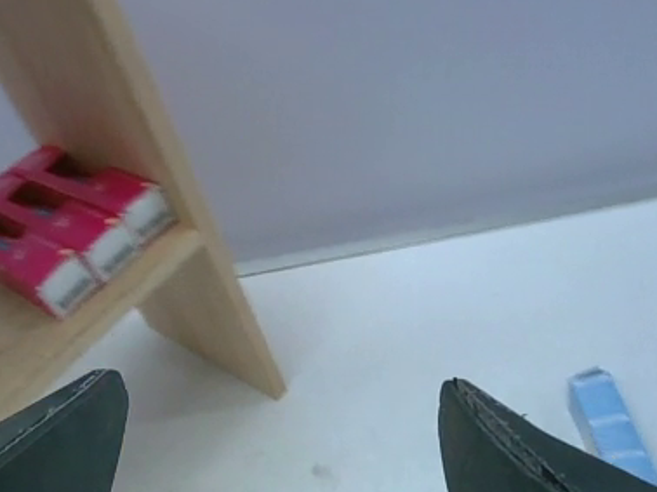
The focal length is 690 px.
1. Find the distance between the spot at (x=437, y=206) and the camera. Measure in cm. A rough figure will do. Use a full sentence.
Looking through the camera, the spot at (x=437, y=206) is about 76 cm away.
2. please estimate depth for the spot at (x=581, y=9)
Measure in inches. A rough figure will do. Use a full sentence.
The distance between the lens and the spot at (x=581, y=9) is 25 in.
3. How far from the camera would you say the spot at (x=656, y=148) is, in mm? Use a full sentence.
Relative to the camera, the spot at (x=656, y=148) sits at a depth of 724 mm.
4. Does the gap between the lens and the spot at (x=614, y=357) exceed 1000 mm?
No.
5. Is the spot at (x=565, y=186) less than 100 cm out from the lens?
Yes.
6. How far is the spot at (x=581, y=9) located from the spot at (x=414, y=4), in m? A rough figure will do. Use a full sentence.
The spot at (x=414, y=4) lies at a distance from the spot at (x=581, y=9) of about 0.15 m.
